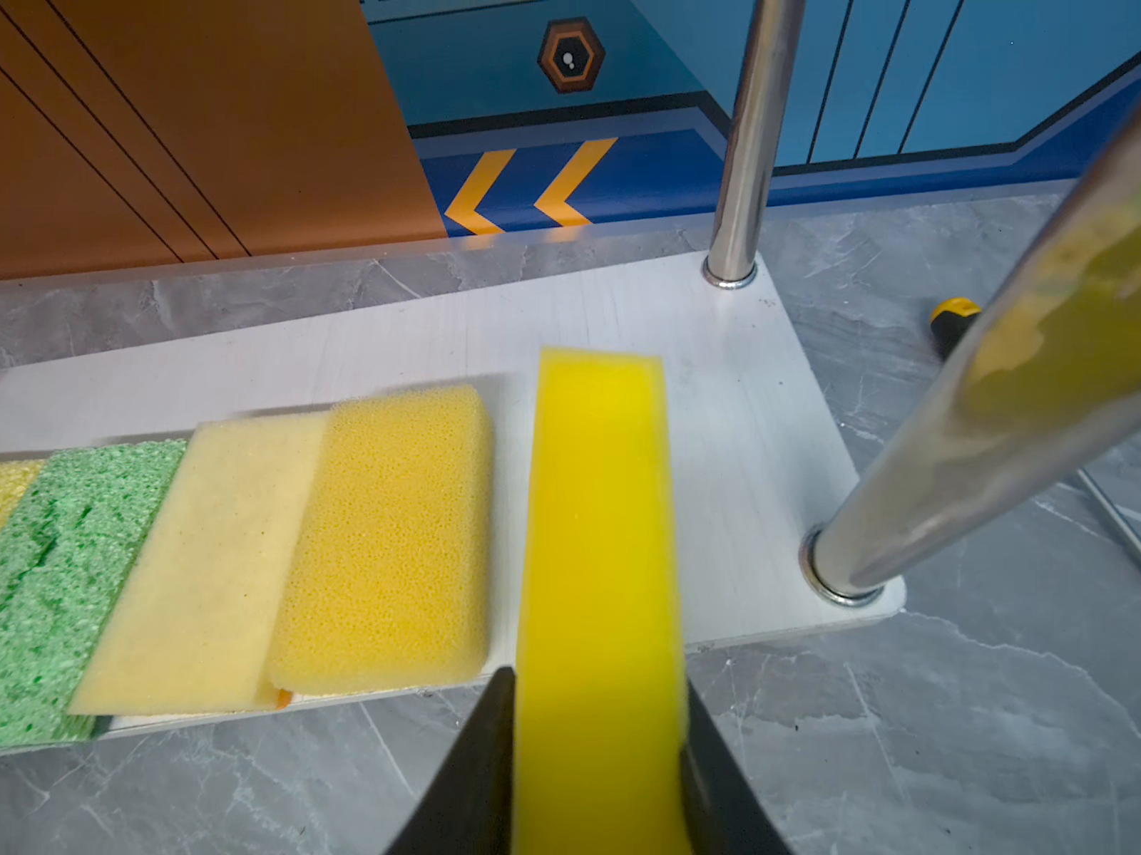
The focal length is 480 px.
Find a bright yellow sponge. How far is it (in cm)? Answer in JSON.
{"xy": [600, 519], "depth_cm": 8.3}
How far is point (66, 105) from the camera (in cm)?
36.6
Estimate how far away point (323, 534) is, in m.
0.190
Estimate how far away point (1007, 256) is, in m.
0.346
